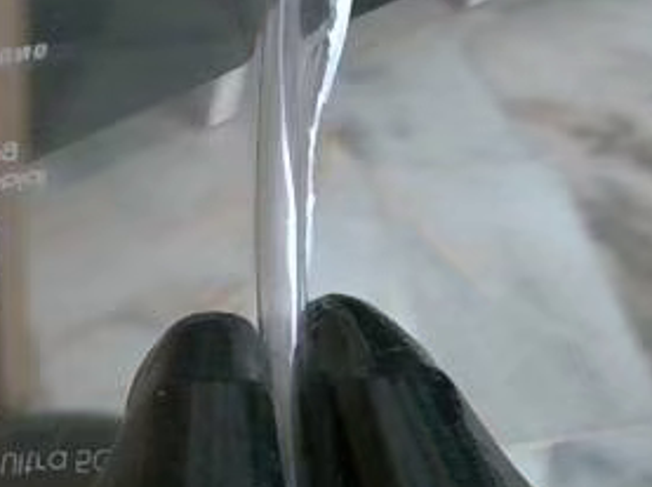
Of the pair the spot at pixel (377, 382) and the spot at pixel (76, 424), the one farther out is the spot at pixel (76, 424).
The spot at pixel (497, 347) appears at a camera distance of 96.9 cm.
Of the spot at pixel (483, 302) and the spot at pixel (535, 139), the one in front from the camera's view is the spot at pixel (483, 302).
